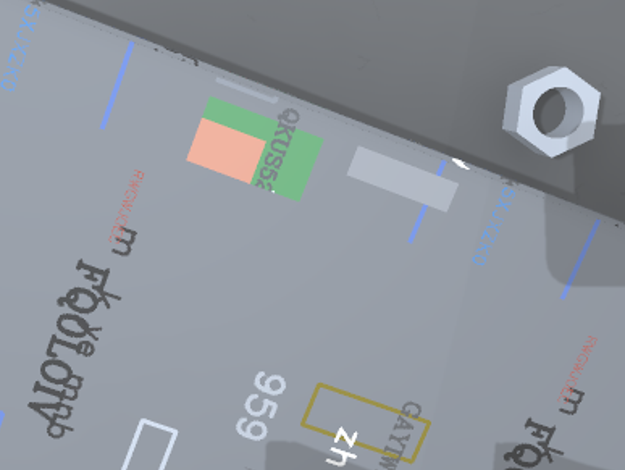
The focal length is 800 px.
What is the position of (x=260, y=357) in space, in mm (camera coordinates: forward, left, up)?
(144, 9, -22)

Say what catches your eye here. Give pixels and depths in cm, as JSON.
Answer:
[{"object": "nut", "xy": [572, 120], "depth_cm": 17.3}, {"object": "book", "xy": [207, 336], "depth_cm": 14.2}]

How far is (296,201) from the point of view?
0.455 ft

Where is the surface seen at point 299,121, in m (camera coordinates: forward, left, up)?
(0.136, 0.002, 0.019)

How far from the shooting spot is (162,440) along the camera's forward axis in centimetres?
14.5

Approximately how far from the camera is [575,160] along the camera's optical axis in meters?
0.18

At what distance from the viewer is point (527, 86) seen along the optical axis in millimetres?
166

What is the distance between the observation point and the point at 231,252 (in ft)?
0.46

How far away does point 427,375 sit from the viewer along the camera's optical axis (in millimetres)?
149

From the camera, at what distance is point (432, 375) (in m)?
0.15

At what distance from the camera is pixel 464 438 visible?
15.2cm
